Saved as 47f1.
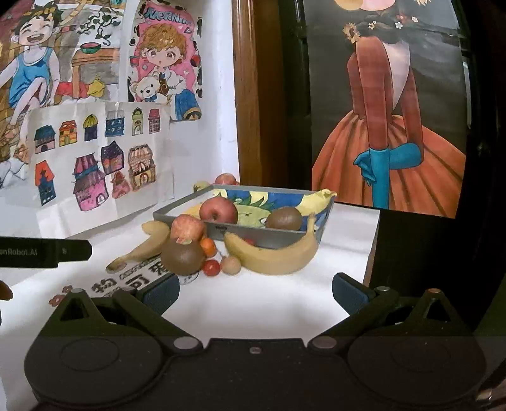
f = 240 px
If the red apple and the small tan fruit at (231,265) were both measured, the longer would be the red apple.
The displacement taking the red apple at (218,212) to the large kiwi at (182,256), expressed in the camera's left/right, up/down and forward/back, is 4 centimeters to the left, 6 centimeters down and 10 centimeters back.
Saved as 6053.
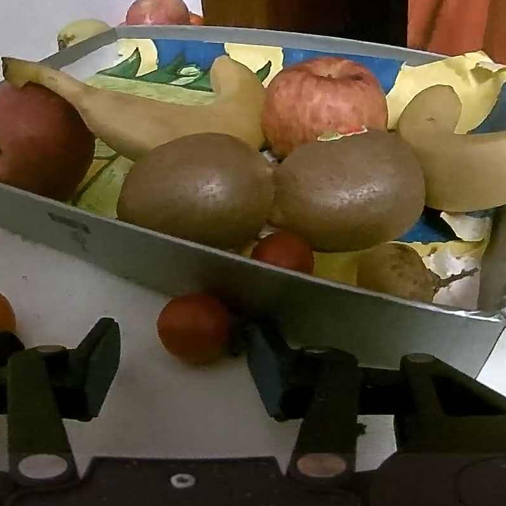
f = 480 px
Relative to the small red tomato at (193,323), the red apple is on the right in the image.
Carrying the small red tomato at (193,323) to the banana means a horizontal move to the right in the frame.
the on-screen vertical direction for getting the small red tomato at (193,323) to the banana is up
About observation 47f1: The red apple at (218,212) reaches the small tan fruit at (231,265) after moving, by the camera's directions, 3 centimeters to the right, 8 centimeters down and 10 centimeters back.
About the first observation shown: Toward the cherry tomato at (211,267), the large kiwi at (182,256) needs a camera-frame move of 4 centimeters to the right, 2 centimeters down and 1 centimeter forward.
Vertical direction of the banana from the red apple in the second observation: down
